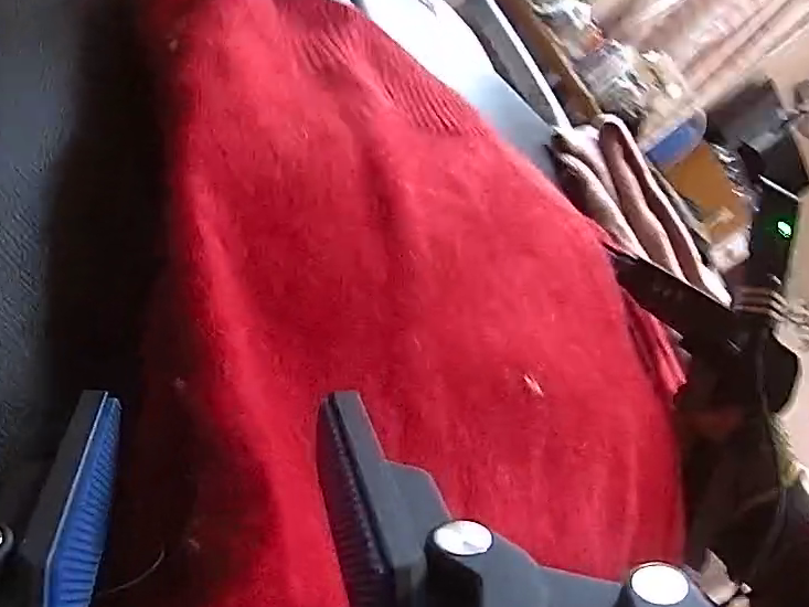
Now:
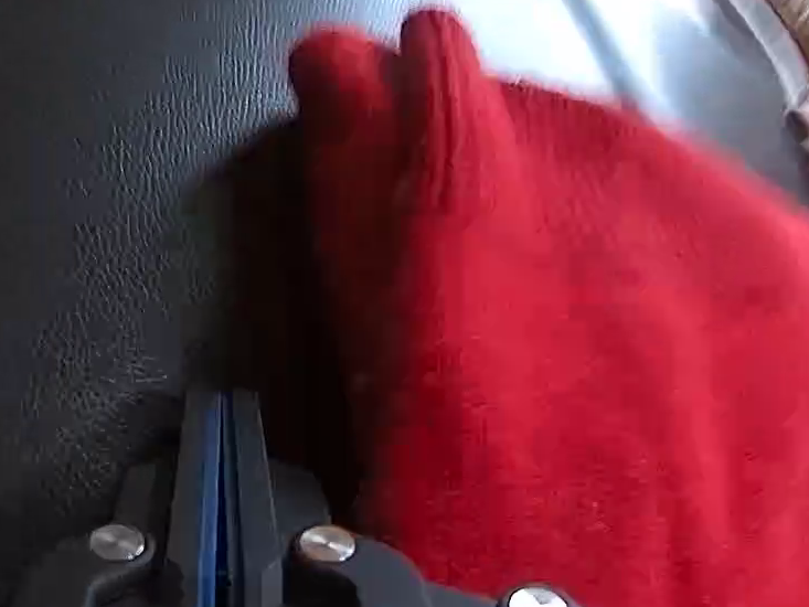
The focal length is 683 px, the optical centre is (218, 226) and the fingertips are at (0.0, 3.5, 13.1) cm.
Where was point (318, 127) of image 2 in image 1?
out of view
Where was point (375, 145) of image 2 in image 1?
out of view
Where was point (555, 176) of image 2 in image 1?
[305, 31]
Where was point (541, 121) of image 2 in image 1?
[299, 1]
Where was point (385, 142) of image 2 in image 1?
out of view
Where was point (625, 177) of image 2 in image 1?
[357, 44]
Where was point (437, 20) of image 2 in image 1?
out of view
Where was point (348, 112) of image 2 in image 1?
out of view
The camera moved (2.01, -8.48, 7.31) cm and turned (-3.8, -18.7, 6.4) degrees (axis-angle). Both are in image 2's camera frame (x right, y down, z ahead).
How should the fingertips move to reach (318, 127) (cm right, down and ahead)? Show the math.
In image 1: out of view, so can't triangulate
Depth: about 14.7 cm
Right of the camera = (x - centre x) * depth / focal length = (318 - 218) * 14.7 / 683 = 2.2 cm
Down from the camera = (y - centre y) * depth / focal length = (127 - 226) * 14.7 / 683 = -2.1 cm
Offset = (right, down, depth) - fingertips = (2.2, -2.1, 14.7) - (0.0, 3.5, 13.1) = (2.2, -5.6, 1.6) cm
Would the fingertips close on that exact spot? no
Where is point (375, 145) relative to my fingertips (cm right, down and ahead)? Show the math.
In image 1: out of view, so can't triangulate
Depth: about 13.7 cm
Right of the camera = (x - centre x) * depth / focal length = (375 - 218) * 13.7 / 683 = 3.1 cm
Down from the camera = (y - centre y) * depth / focal length = (145 - 226) * 13.7 / 683 = -1.6 cm
Offset = (right, down, depth) - fingertips = (3.1, -1.6, 13.7) - (0.0, 3.5, 13.1) = (3.1, -5.1, 0.6) cm
Would the fingertips close on that exact spot? no
